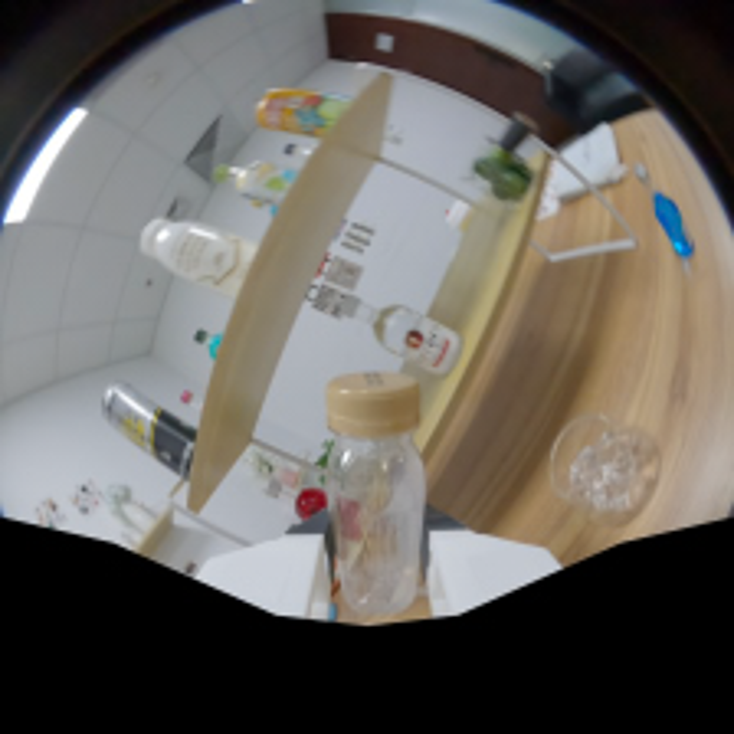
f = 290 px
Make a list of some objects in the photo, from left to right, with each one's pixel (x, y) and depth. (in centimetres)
- black and yellow can: [155, 430], 21.9 cm
- white plastic bottle: [204, 253], 18.8 cm
- clear bottle with green cap: [260, 181], 18.4 cm
- wooden shelf: [263, 312], 23.0 cm
- red apple: [309, 502], 24.2 cm

